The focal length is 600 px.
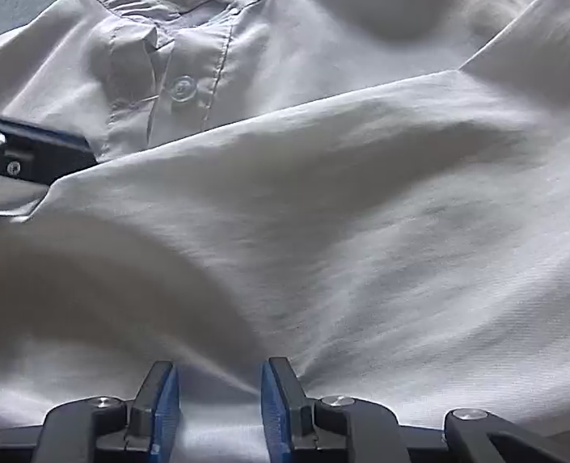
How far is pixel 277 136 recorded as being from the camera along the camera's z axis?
19.8 centimetres

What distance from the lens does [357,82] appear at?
0.235m

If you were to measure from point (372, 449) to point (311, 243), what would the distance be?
0.100 metres

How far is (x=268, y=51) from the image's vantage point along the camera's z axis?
252 millimetres

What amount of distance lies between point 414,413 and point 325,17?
0.608ft

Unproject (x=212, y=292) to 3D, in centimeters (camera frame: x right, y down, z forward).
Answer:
(-2.1, 1.8, 17.2)

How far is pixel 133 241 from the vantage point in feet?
0.584

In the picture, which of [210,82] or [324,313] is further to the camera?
[210,82]

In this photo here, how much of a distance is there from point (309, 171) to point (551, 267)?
80 millimetres

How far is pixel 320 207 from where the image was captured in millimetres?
181

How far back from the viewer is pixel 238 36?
258mm

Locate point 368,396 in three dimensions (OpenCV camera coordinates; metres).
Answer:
(0.021, 0.040, 0.143)

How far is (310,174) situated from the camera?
18.7cm

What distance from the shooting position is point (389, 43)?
9.80 inches

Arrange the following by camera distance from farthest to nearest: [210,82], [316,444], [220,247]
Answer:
1. [210,82]
2. [220,247]
3. [316,444]

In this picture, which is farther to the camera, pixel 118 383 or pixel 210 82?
pixel 210 82

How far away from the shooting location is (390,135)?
19.2cm

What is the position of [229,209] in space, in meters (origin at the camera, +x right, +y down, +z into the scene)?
(-0.017, -0.007, 0.182)

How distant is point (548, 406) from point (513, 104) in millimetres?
106

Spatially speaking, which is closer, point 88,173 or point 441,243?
point 441,243

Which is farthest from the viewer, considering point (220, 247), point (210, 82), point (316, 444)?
point (210, 82)

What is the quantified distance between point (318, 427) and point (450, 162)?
0.111m
